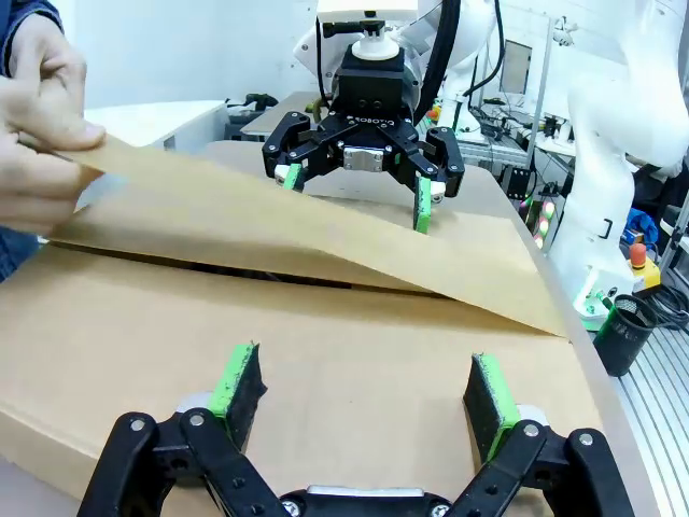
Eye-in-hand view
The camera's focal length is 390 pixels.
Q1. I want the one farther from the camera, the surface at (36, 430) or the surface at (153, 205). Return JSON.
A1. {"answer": "surface at (153, 205)"}

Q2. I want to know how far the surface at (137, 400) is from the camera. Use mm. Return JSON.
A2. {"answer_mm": 136}

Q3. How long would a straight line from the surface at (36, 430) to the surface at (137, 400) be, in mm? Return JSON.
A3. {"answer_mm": 50}

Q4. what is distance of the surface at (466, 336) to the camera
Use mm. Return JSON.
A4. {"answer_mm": 183}

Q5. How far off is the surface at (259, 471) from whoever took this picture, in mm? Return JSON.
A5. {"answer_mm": 121}

